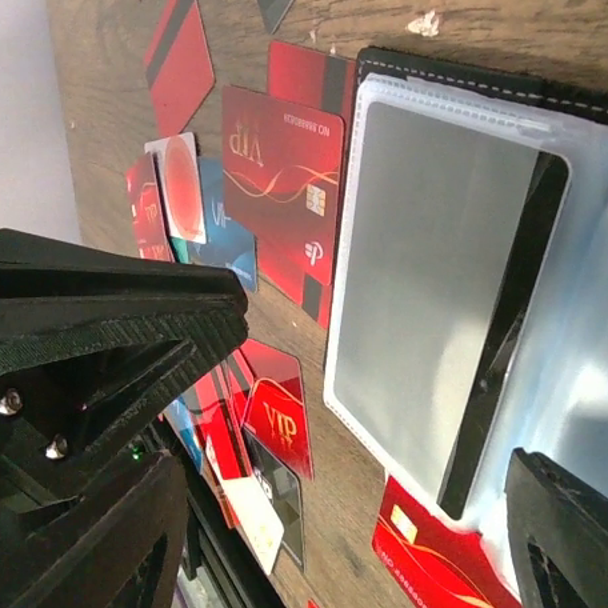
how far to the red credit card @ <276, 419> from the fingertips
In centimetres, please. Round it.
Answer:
14
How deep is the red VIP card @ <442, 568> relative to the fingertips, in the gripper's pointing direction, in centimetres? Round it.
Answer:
3
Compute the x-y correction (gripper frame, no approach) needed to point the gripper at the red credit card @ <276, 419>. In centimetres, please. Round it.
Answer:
3 left; 8 down
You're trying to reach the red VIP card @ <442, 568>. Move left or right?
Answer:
right
